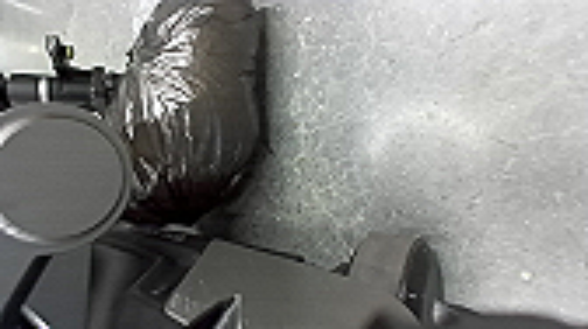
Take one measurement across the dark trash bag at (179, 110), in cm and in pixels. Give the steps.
Actual size ≈ 19.3 cm
Opposite edges: (110, 109), (257, 113)
Size in pixels = √((257 - 110)² + (113 - 109)²) = 147 px
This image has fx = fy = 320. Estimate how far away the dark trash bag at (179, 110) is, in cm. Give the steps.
Distance = focal length × actual size / size in pixels = 320 × 19.3 / 147 = 42.0 cm
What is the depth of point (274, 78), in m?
0.495
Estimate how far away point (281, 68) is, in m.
0.486
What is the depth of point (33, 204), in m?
0.244
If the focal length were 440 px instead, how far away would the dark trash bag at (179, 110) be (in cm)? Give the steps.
Distance = focal length × actual size / size in pixels = 440 × 19.3 / 147 = 57.8 cm
